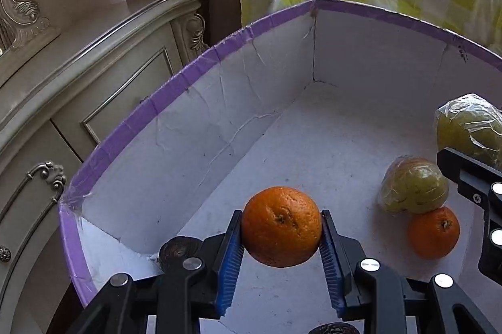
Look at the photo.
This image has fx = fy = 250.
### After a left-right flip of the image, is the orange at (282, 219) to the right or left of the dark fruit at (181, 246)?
left

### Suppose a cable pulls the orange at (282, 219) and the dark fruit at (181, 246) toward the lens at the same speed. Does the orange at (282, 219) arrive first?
yes

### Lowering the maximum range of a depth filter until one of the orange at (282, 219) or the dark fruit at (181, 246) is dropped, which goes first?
the dark fruit

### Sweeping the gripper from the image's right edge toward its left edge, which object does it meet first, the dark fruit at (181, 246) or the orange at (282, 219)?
the orange

